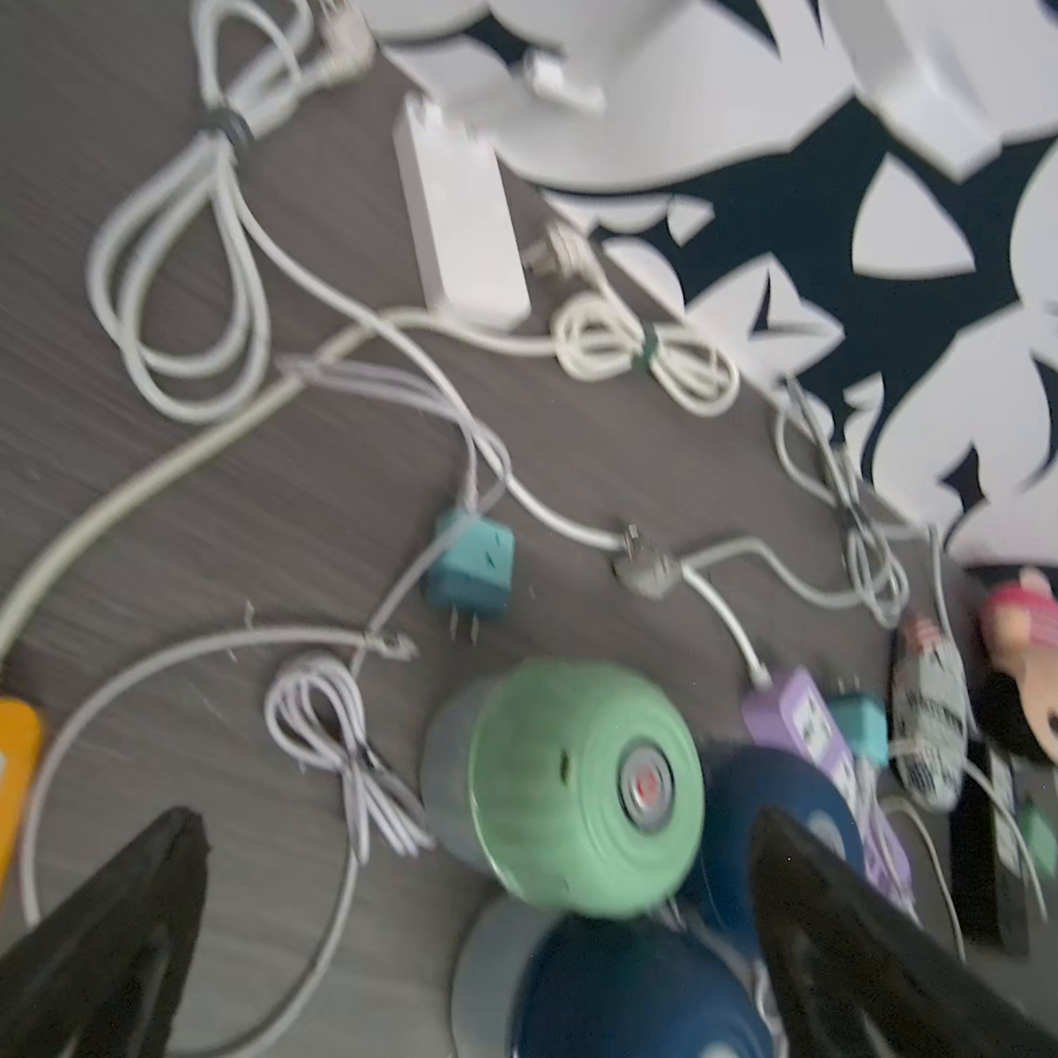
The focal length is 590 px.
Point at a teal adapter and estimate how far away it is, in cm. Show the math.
Position in the image: (468, 562)
Edge pixels: (458, 614), (484, 517)
Size in the image = √((484 - 458)² + (614 - 517)²) = 100 px
Physical size ≈ 5.0 cm
Depth = focal length · physical size / size in the image = 590 · 5.0 / 100 = 29.5 cm
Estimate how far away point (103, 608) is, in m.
0.24
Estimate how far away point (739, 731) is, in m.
0.41
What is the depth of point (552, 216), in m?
0.49
